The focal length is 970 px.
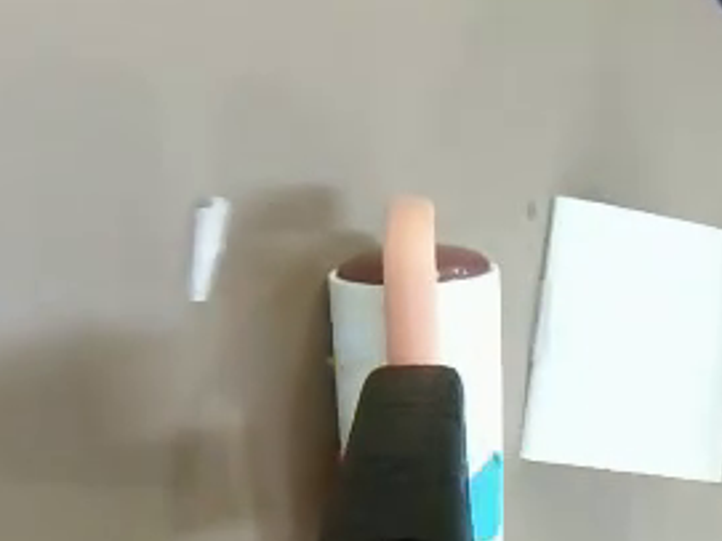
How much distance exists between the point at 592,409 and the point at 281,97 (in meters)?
0.183

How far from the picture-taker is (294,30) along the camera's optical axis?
0.251 m

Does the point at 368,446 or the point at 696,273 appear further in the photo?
the point at 696,273

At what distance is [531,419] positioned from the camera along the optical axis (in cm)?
35.8

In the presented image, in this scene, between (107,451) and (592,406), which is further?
(592,406)

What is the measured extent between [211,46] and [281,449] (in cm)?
10.6

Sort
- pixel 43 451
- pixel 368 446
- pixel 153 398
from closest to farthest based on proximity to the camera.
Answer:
pixel 368 446, pixel 43 451, pixel 153 398

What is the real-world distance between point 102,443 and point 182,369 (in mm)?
28

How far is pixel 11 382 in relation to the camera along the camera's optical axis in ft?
0.620

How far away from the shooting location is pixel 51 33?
19.3 cm

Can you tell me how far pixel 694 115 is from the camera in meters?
0.497

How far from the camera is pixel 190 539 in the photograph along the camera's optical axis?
229mm

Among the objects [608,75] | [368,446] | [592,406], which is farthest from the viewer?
[608,75]

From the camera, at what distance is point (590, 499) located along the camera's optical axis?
41.7cm

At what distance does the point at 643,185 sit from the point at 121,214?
11.70 inches

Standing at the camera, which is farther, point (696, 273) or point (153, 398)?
point (696, 273)

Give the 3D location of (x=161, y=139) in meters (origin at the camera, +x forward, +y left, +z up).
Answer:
(0.218, 0.045, 0.031)

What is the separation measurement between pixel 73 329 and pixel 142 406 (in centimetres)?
2.7

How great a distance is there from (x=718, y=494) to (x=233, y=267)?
44.7cm

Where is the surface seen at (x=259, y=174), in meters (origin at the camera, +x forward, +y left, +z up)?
(0.243, 0.025, 0.024)

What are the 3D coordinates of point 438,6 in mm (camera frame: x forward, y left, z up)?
(303, -25, 85)

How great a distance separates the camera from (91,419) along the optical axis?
205 mm

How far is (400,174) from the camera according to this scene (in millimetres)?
290
